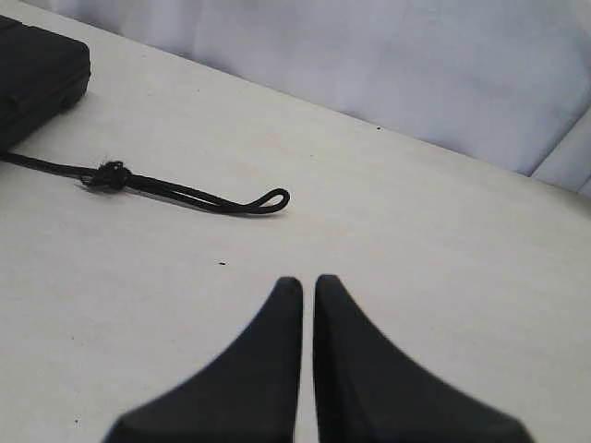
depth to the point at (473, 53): 650 millimetres.
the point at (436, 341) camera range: 387 millimetres.
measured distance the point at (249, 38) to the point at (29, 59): 329 millimetres.
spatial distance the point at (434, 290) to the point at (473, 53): 383 millimetres.
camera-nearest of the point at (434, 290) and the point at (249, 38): The point at (434, 290).
